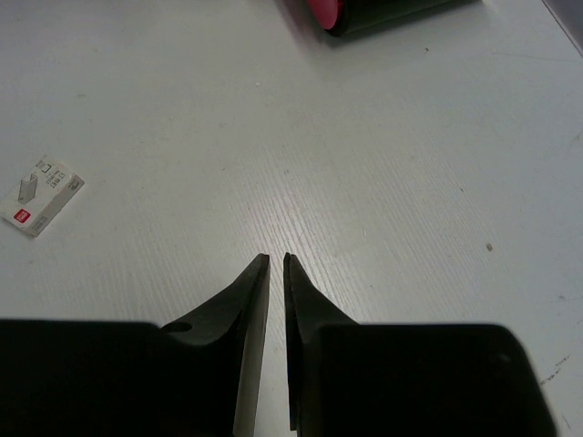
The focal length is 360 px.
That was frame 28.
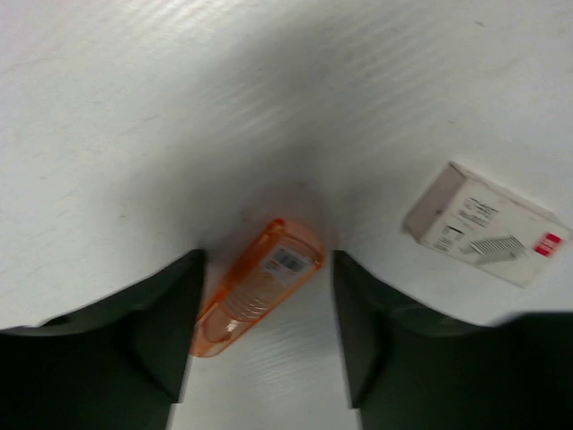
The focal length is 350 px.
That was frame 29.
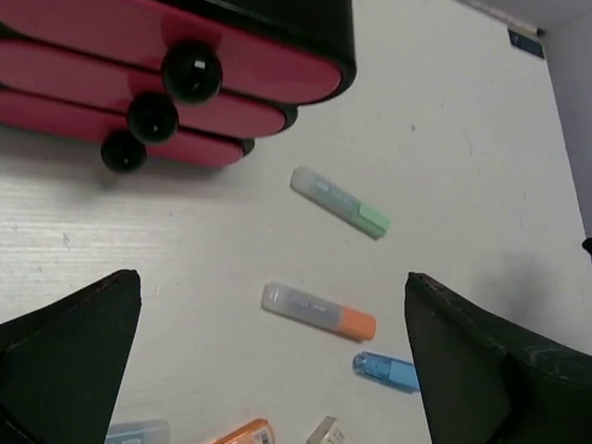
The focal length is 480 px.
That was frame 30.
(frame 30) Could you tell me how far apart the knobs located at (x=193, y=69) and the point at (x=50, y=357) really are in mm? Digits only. 165
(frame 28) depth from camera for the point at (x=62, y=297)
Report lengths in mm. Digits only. 257
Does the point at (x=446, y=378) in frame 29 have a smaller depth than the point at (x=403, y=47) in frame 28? Yes
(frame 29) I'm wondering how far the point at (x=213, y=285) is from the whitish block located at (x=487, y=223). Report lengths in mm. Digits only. 114
